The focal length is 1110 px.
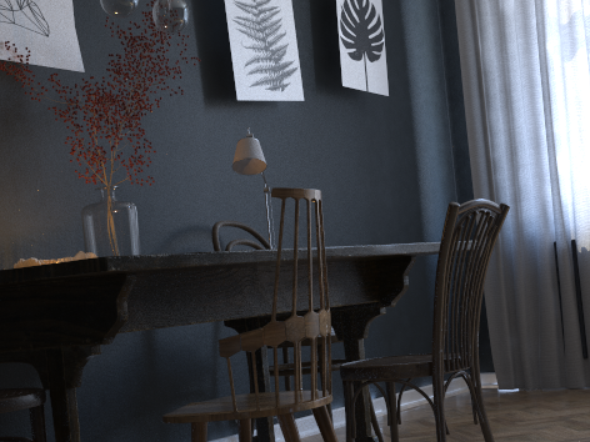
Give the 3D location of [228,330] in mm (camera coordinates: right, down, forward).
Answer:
(-265, 434, 4381)

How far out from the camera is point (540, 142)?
5.61 m

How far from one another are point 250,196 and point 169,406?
987mm

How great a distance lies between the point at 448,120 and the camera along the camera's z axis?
19.9ft

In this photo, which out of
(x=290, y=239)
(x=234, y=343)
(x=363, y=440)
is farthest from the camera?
(x=290, y=239)

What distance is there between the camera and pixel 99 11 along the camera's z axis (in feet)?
13.2

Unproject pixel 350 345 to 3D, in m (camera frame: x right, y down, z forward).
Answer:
(0.18, 0.39, 3.50)

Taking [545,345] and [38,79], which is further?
[545,345]

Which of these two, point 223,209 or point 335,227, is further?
point 335,227

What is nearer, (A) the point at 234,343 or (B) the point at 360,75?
(A) the point at 234,343

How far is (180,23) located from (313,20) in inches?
73.4

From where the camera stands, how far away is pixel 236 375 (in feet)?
14.4

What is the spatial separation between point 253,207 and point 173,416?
2238 mm

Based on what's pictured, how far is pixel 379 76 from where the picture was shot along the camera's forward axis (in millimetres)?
5324

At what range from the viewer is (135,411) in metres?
3.92

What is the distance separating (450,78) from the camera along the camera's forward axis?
6080mm

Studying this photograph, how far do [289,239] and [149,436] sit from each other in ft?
3.89

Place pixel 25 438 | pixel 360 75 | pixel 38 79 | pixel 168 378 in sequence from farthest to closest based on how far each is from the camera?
pixel 360 75 > pixel 168 378 > pixel 38 79 > pixel 25 438

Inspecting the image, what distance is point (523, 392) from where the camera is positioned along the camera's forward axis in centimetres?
553

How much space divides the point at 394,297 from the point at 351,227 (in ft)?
5.90

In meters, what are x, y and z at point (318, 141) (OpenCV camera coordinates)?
(0.11, -0.36, 5.04)

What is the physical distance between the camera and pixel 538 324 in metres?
5.63

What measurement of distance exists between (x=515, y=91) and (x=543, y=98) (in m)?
0.18
